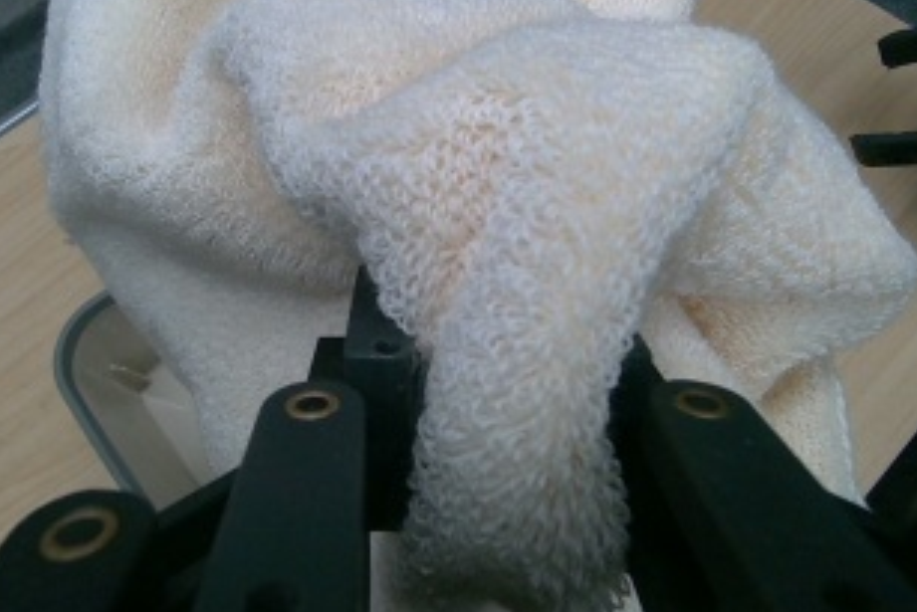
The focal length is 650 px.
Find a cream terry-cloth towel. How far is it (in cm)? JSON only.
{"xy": [419, 94], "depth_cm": 8.4}
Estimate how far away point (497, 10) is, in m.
0.099
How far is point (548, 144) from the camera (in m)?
0.077
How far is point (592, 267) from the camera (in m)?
0.075
